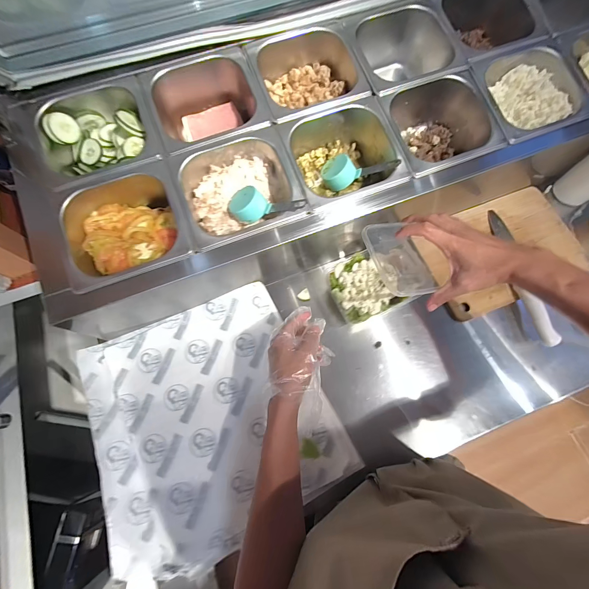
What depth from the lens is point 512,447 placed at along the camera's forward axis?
1.242 meters

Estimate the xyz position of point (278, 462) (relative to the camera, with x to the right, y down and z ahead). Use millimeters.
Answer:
(-19, 202, 353)

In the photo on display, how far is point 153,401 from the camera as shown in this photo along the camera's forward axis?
0.496 metres

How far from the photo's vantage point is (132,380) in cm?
50.8

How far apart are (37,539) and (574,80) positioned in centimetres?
119.0

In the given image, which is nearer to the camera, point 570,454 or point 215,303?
point 215,303

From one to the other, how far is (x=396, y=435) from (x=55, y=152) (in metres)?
0.737

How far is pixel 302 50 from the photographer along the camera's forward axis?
54.5cm

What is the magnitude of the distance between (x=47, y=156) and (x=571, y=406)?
193.7 cm

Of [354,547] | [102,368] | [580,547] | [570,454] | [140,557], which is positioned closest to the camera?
[580,547]

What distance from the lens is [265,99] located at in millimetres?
477

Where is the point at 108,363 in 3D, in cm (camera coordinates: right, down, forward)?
(-32.1, 11.9, 50.6)

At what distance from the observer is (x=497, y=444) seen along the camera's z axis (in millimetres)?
1246

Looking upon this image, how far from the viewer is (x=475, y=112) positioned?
19.75 inches

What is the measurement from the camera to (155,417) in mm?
488

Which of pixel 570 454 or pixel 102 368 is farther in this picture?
pixel 570 454

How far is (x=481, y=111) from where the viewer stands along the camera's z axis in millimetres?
493

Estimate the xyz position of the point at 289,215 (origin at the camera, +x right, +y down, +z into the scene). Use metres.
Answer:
(-0.008, -0.118, 0.441)

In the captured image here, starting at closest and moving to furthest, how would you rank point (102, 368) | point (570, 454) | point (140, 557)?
point (140, 557), point (102, 368), point (570, 454)

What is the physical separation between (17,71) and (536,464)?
1936 mm

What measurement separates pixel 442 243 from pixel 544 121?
34.4 centimetres

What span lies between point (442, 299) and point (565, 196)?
0.469 metres
